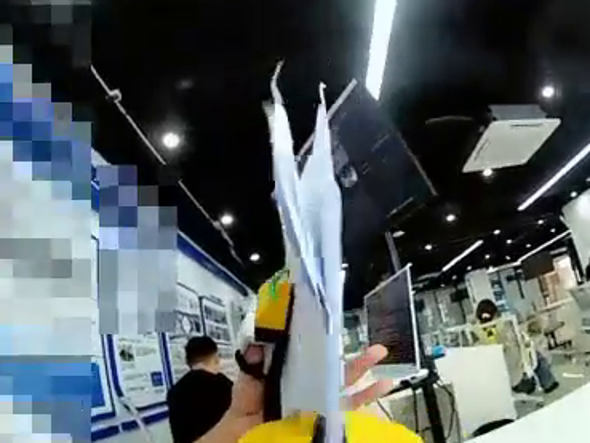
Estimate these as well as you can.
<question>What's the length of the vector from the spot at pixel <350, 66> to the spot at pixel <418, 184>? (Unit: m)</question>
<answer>1.978 metres</answer>
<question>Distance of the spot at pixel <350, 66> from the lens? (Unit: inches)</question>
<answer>92.5 inches</answer>
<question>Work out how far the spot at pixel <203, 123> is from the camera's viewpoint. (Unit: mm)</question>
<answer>2686 millimetres</answer>
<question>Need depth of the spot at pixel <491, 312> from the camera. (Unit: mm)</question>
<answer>2262 millimetres</answer>
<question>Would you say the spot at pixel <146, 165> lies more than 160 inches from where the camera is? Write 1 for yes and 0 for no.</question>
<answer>0</answer>
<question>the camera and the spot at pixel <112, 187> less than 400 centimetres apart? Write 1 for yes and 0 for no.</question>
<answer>1</answer>
